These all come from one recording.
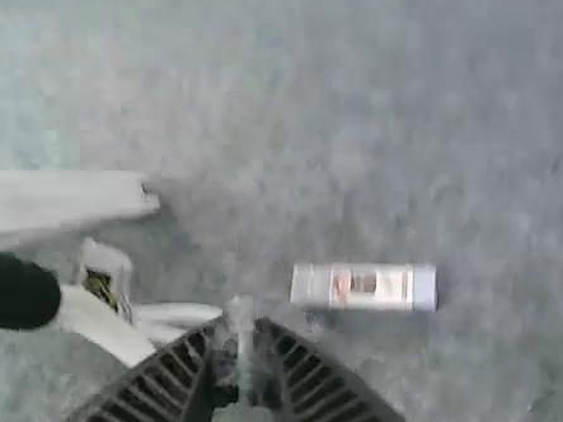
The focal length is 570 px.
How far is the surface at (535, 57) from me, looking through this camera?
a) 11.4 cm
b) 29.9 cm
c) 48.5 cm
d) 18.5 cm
b)
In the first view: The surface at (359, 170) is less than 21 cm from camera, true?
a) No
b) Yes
a)
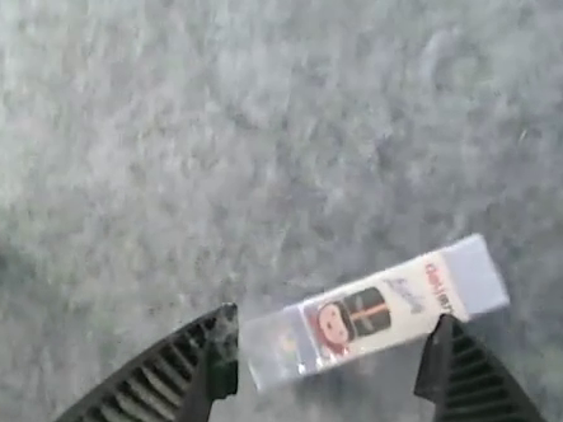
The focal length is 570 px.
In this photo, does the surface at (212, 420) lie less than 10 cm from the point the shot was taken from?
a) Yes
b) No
b)
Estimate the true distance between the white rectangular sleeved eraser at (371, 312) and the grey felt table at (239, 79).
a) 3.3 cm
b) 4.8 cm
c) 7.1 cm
c)
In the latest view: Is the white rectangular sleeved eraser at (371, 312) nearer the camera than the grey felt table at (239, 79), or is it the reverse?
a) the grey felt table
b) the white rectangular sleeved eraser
b)
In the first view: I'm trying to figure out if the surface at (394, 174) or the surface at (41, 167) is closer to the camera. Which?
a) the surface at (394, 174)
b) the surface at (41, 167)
a)
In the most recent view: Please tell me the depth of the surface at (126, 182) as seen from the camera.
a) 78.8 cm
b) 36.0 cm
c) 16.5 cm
c)
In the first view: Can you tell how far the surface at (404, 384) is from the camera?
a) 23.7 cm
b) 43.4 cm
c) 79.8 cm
a)
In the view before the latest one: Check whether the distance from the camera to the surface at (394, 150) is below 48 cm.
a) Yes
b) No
a)
